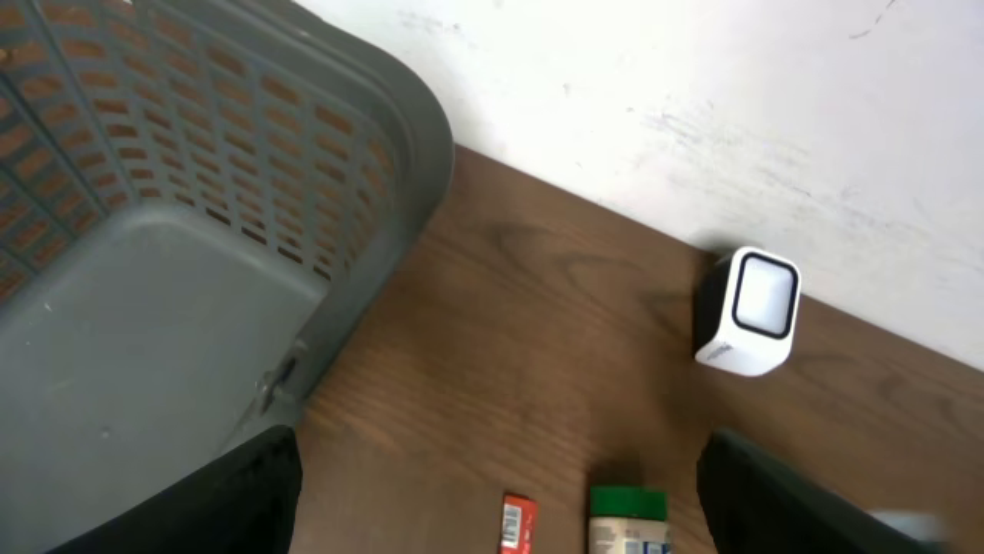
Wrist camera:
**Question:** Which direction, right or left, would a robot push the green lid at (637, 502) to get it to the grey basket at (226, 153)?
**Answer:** Left.

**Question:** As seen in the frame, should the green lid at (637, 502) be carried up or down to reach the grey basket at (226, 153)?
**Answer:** Up.

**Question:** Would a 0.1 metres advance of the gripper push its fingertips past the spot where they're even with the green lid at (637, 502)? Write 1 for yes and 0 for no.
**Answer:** 0

